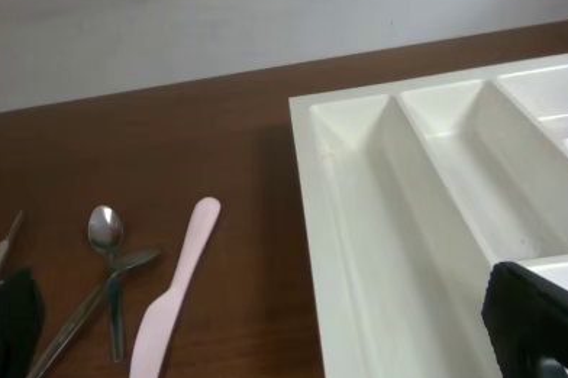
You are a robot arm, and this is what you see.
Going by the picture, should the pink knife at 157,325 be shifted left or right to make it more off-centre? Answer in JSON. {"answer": "left"}
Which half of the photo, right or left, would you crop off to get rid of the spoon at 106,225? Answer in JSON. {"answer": "left"}
